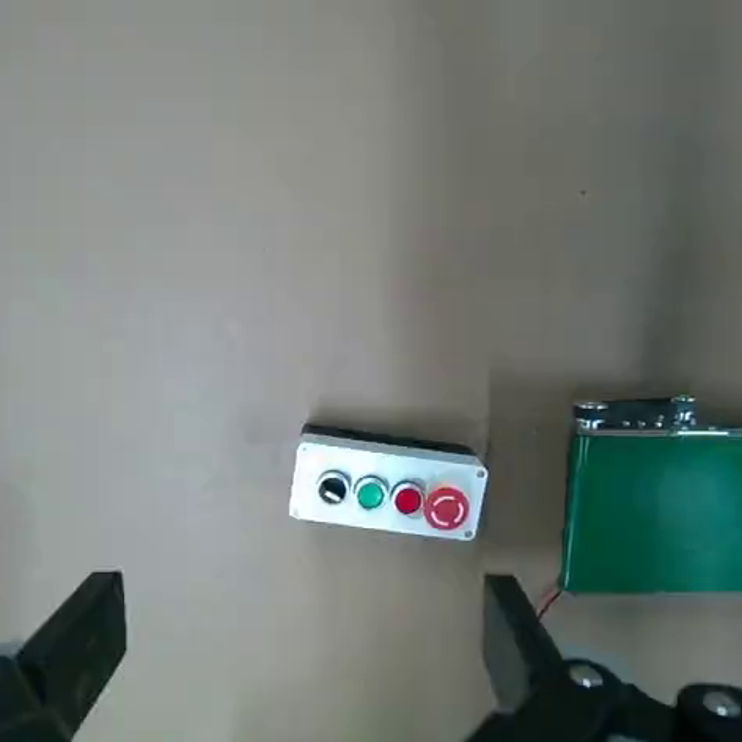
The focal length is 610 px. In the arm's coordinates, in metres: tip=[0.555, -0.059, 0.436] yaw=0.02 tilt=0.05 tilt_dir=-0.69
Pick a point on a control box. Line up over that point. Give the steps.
Control box: at (367, 480)
Going straight down, the gripper lands at: (323, 367)
Error right in the picture ≈ 0.037 m
Error up in the picture ≈ -0.090 m
Picture right, in the arm's axes = (cos(yaw), sin(yaw)) = (cos(0.02), sin(0.02)) = (1.000, 0.020)
Picture up, in the arm's axes = (-sin(yaw), cos(yaw)) = (-0.020, 1.000)
Move = error right × picture right + error up × picture up = 0.037 × (1.000, 0.020) + (-0.090) × (-0.020, 1.000) = (0.039, -0.089) m
Goal = tip + move = (0.555, -0.059) + (0.039, -0.089) = (0.594, -0.148) m
Distance to move = √(0.039² + (-0.089)²) = 0.097 m
Lined up before the move (within 0.02 m)? 0.097 ≥ 0.02, so no
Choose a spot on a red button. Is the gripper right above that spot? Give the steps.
Red button: at (448, 506)
Going straight down, the gripper lands at: (323, 367)
Error right in the picture ≈ 0.107 m
Error up in the picture ≈ -0.110 m
Picture right, in the arm's axes = (cos(yaw), sin(yaw)) = (cos(0.02), sin(0.02)) = (1.000, 0.020)
Picture up, in the arm's axes = (-sin(yaw), cos(yaw)) = (-0.020, 1.000)
Move = error right × picture right + error up × picture up = 0.107 × (1.000, 0.020) + (-0.110) × (-0.020, 1.000) = (0.109, -0.108) m
Goal = tip + move = (0.555, -0.059) + (0.109, -0.108) = (0.664, -0.167) m
Distance to move = √(0.109² + (-0.108)²) = 0.153 m
Lined up (within 0.02 m)? 0.153 ≥ 0.02, so no
